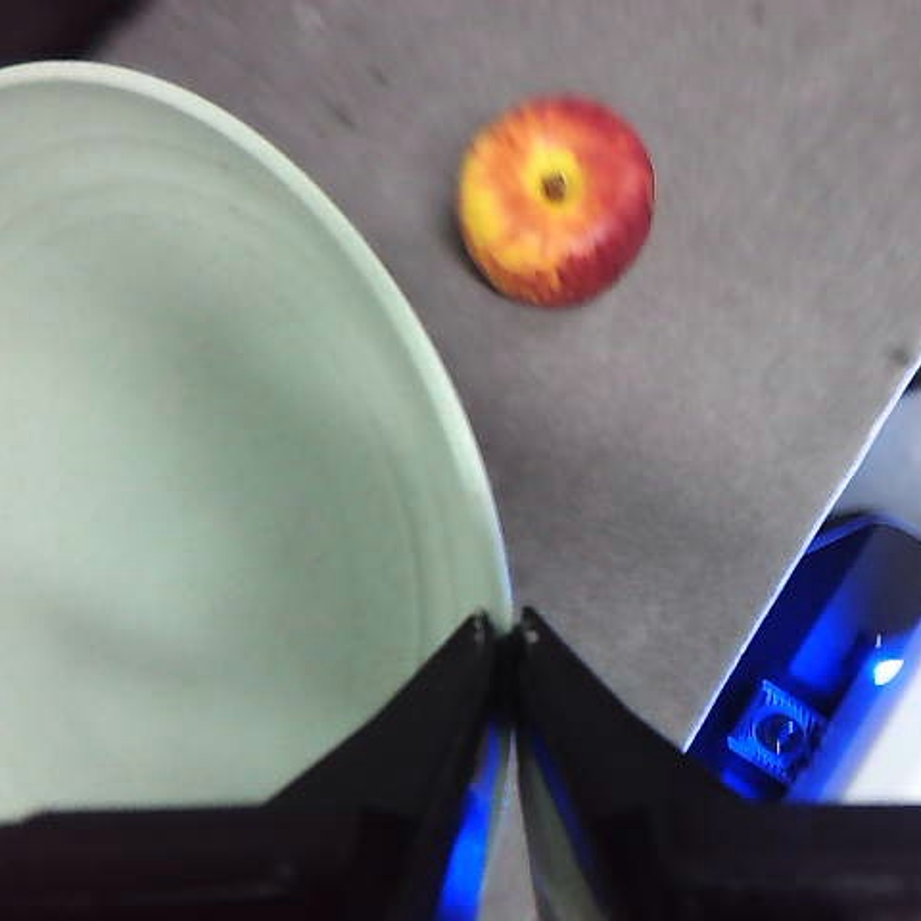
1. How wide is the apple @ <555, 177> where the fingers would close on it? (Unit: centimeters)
around 7.1 centimeters
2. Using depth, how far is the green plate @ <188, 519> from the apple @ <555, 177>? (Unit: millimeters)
around 191 millimeters
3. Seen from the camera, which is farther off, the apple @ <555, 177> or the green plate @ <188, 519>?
the apple
